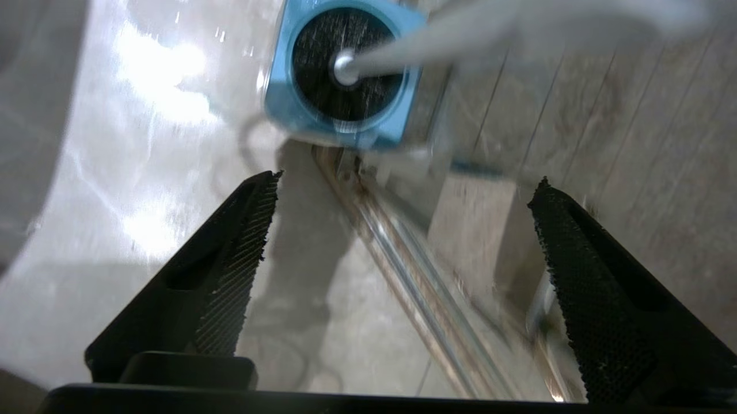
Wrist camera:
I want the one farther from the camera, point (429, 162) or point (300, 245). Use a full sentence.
Of the two, point (429, 162) and point (300, 245), the farther is point (300, 245).
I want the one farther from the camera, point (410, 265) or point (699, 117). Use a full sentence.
Of the two, point (410, 265) and point (699, 117), the farther is point (699, 117).
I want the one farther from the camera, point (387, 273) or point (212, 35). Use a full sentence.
Of the two, point (387, 273) and point (212, 35), the farther is point (387, 273).
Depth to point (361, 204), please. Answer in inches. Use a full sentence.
As far as I can tell, point (361, 204) is 16.6 in from the camera.
